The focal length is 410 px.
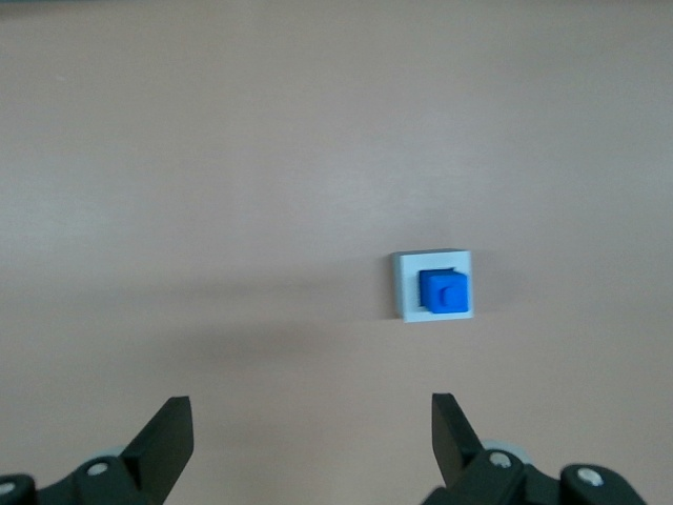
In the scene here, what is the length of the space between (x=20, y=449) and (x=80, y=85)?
562 millimetres

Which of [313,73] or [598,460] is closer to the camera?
[313,73]

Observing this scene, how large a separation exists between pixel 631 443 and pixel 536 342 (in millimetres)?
226

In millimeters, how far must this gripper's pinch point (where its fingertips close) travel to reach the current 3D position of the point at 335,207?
469

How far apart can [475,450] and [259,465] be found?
616 millimetres

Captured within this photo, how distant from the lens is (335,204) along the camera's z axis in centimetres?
60.8

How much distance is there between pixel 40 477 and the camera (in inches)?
24.50

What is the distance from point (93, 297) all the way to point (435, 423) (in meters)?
0.628

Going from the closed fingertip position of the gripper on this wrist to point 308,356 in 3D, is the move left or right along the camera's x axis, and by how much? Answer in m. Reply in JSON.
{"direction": "left", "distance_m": 0.040}

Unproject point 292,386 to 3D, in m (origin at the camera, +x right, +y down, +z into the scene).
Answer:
(-0.074, 0.205, 0.622)

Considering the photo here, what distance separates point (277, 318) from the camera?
0.615 metres

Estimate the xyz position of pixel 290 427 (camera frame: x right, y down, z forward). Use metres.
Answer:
(-0.078, 0.270, 0.625)

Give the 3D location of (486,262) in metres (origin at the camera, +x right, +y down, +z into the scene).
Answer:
(0.221, 0.014, 0.616)

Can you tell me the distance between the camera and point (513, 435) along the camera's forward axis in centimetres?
63.2

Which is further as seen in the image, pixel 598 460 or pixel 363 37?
pixel 598 460

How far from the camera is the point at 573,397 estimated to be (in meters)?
0.630

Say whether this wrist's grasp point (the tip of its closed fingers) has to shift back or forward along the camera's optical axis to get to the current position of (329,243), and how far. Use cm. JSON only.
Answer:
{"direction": "forward", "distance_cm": 45.6}

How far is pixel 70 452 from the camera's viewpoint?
0.622 metres

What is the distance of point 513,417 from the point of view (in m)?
0.630

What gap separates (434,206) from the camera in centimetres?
61.0

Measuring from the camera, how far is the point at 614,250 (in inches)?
24.33

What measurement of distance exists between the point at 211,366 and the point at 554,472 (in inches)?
22.21

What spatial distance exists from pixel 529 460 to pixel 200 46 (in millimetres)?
809

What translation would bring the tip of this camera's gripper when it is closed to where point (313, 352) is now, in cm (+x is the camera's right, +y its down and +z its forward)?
(-3.2, 9.9, 46.4)
